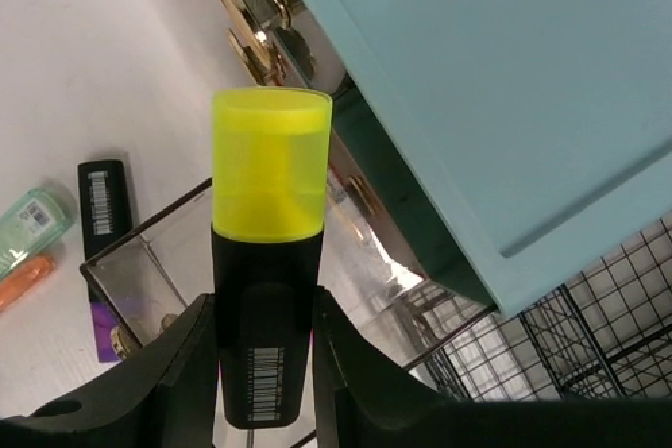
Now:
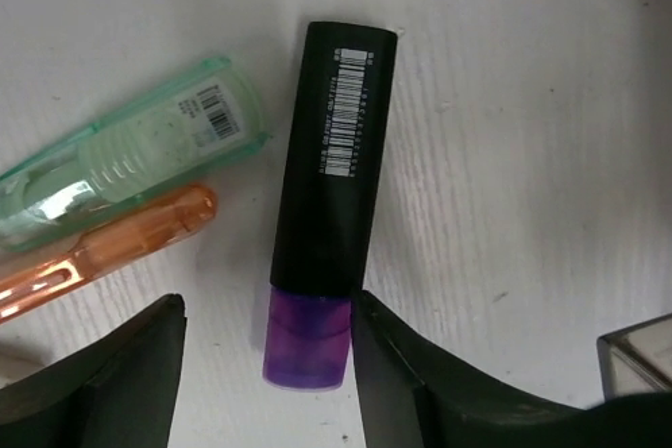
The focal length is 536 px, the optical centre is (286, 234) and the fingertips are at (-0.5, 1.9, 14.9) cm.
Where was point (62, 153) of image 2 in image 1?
out of view
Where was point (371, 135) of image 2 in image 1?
[117, 210]
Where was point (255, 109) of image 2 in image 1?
[56, 209]
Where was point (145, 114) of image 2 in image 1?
[4, 223]
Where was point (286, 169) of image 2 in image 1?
[83, 238]
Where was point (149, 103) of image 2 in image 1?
[6, 218]
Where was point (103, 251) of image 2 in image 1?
out of view
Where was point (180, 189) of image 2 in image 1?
[29, 258]
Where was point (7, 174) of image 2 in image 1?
out of view
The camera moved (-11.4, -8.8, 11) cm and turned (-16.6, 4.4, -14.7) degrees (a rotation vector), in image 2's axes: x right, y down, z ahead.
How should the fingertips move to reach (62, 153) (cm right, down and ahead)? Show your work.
Same point in image 1: out of view, so can't triangulate
Depth by eye ≈ 13.8 cm
Right of the camera = (x − centre x) × depth ÷ focal length = (62 − 286) × 13.8 ÷ 536 = -5.8 cm
Down from the camera = (y − centre y) × depth ÷ focal length = (153 − 234) × 13.8 ÷ 536 = -2.1 cm
Offset = (right, down, depth) − fingertips = (-5.8, -2.1, 13.8) − (-0.5, 1.9, 14.9) = (-5.3, -4.0, -1.1) cm
Between the fingers? no
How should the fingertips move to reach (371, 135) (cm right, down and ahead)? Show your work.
Same point in image 1: (117, 210)
Lens distortion: small
With the camera's turn undone = (117, 210) rotated by (16.6, -4.4, 14.7) degrees = (91, -7)
Disparity in x = 91 − 371 = -280 px
Pixels from centre = 91 − 286 = -195 px
Depth = (focal length × move right − pixels from centre × move ahead) ÷ disparity = (536 × (-11.4) − (-195) × 11) ÷ (-280) = (-6110.4 − (-2145)) ÷ (-280) = -3965.4 ÷ (-280) = 14.2 cm
Right of the camera = (x − centre x) × depth ÷ focal length = (371 − 286) × 14.2 ÷ 536 = 2.3 cm
Down from the camera = (y − centre y) × depth ÷ focal length = (135 − 234) × 14.2 ÷ 536 = -2.6 cm
Offset = (right, down, depth) − fingertips = (2.3, -2.6, 14.2) − (-0.5, 1.9, 14.9) = (2.8, -4.5, -0.7) cm
Between the fingers? no
